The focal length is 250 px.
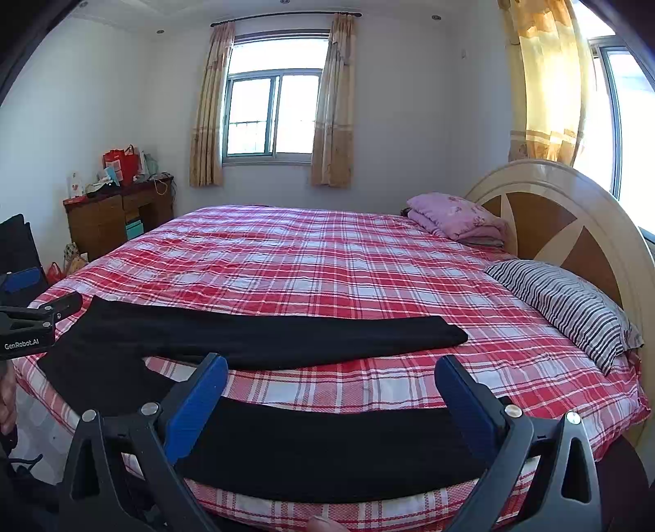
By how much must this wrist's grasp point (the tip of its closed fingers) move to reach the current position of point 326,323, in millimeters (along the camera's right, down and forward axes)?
(-8, 48, 376)

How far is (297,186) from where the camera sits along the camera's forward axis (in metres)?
2.338

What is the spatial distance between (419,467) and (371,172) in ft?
7.918

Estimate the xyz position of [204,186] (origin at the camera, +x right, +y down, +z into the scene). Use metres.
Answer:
(-1.329, -1.016, 2.314)

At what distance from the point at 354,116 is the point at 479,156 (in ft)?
4.001

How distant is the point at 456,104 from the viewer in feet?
5.632

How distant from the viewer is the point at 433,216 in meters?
1.289

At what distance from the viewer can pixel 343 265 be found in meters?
0.787

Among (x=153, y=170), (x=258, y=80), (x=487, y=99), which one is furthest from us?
(x=153, y=170)

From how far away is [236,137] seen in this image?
2.199 meters

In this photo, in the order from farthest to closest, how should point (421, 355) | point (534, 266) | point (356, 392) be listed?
1. point (534, 266)
2. point (421, 355)
3. point (356, 392)

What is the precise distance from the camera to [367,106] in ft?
6.453

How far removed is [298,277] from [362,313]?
22.2cm

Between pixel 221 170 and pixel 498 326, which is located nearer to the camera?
pixel 498 326

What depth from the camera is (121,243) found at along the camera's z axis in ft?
5.260

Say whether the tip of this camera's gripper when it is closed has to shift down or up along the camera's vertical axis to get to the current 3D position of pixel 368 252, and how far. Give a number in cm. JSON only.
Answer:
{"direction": "up", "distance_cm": 14.4}

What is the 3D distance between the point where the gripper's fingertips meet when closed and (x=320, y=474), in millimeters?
198

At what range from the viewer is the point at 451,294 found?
66.0cm

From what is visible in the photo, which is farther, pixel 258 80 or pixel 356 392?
pixel 258 80

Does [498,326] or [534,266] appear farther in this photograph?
[534,266]

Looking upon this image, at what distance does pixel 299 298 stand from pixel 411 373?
0.321 metres

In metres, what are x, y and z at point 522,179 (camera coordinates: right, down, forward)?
(1.054, -0.564, 0.989)

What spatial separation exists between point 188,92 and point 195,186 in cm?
114.2

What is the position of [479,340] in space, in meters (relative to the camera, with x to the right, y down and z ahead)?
(0.325, 0.126, 0.463)

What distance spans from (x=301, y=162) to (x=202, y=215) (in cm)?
131.3

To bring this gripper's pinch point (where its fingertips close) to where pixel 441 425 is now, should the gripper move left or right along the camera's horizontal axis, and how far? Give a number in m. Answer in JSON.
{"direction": "right", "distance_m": 0.138}

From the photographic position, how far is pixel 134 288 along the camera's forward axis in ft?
1.764
